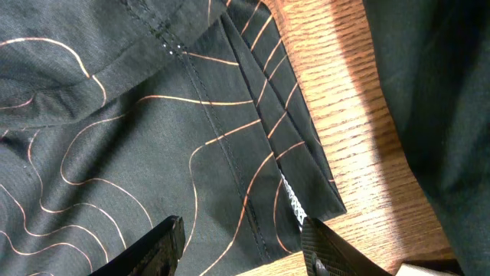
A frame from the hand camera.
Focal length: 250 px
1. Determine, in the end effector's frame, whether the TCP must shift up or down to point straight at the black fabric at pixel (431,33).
You'd move up.
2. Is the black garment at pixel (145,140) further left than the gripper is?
Yes.
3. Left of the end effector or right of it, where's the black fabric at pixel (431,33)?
Right, no doubt.
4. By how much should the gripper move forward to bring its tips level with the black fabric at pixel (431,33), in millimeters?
Roughly 16 millimeters.
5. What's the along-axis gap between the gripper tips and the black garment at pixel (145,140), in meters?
Estimated 0.021 meters.
